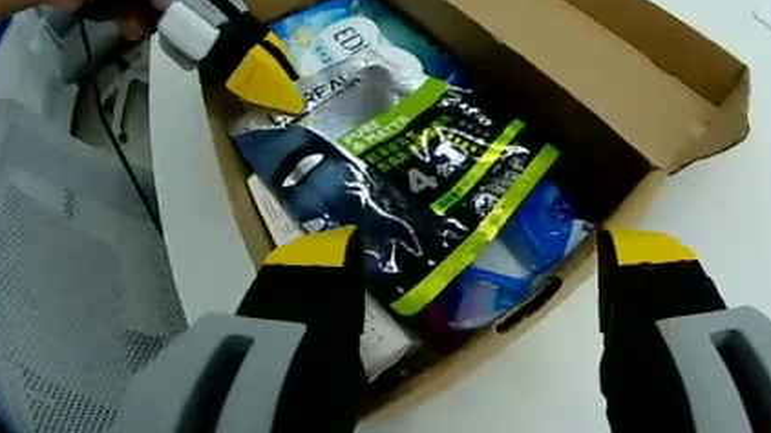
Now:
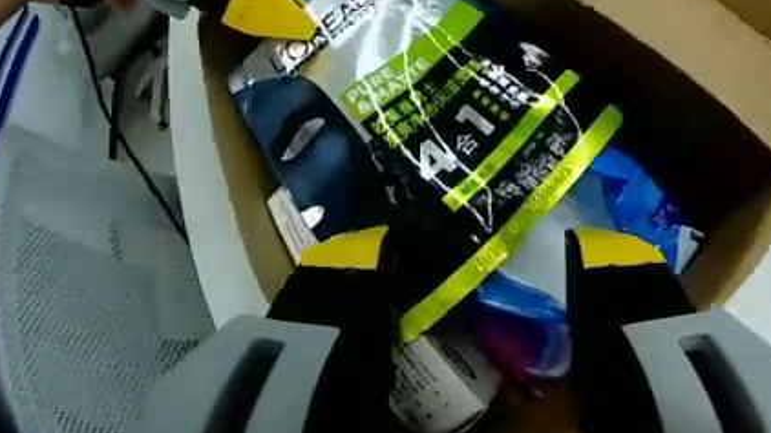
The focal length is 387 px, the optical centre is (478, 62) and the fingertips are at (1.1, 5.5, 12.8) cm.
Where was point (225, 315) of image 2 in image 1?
[197, 314]
